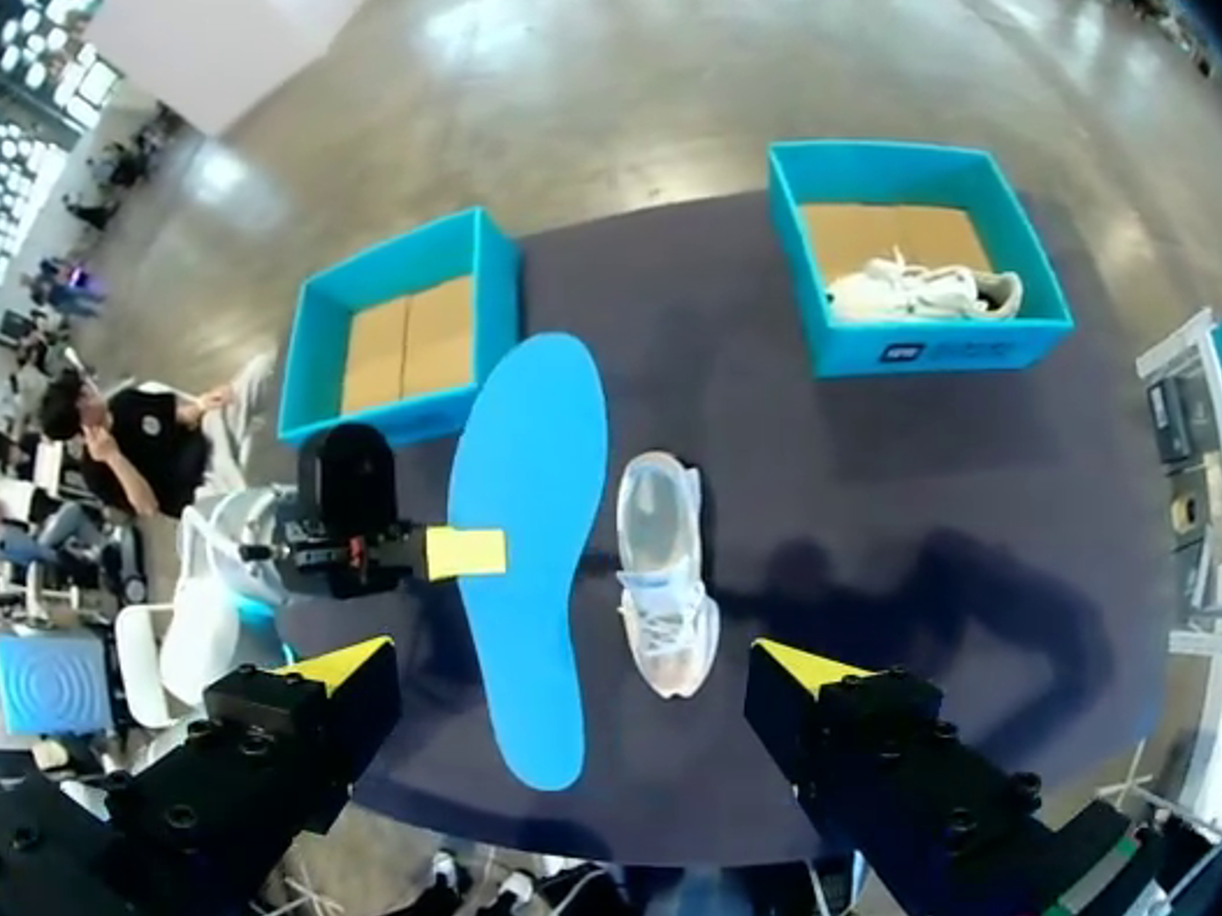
how far is the insole at [532, 550] from the shoe at [664, 573] in real life

Approx. 0.223m

For a two-finger grasp, how wide is the shoe?

Approx. 0.079m

Guess how far the shoe is from the lens.

Approx. 0.434m

